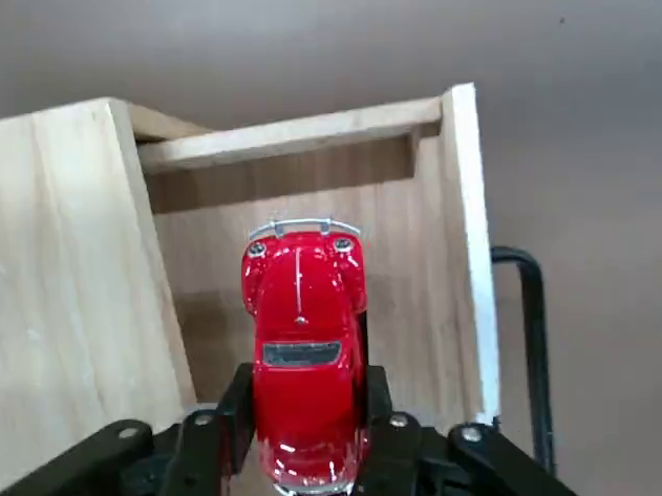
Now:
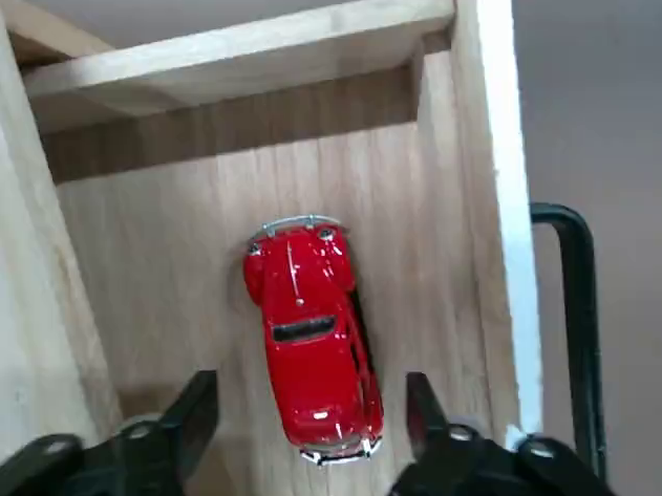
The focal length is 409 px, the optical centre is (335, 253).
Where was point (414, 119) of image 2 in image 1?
[412, 177]
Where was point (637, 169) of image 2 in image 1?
[600, 206]
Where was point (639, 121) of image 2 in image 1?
[602, 166]
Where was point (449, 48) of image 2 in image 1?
[438, 136]
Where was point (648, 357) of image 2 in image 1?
[611, 366]
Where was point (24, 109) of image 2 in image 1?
[143, 184]
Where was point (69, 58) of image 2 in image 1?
[162, 138]
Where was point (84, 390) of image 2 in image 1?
[176, 381]
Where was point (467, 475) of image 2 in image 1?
on the gripper
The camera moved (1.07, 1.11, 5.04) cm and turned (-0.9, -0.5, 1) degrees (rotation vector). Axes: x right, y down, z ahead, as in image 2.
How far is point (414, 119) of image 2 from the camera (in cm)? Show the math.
Same point in image 1: (412, 177)
Lens distortion: small
Without the rotation = (412, 177) rotated by (0.9, 0.5, -1) degrees = (415, 169)
Parallax in y = 169 - 119 = 50 px
Pixels from centre = 169 - 253 = -84 px
Depth = (focal length * move down - pixels from centre * move ahead) / parallax = (409 * 1.11 - (-84) * 5.04) / 50 = (453.99 - (-423.36)) / 50 = 877.35 / 50 = 17.5 cm
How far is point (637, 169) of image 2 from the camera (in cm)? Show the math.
Same point in image 1: (600, 206)
Lens distortion: small
Without the rotation = (600, 206) rotated by (0.9, 0.5, -1) degrees = (605, 195)
Parallax in x = 605 - 637 = -32 px
Pixels from centre = 605 - 335 = 270 px
Depth = (focal length * move right - pixels from centre * move ahead) / parallax = (409 * 1.07 - 270 * 5.04) / (-32) = (437.63 - 1360.8) / (-32) = -923.17 / (-32) = 28.8 cm
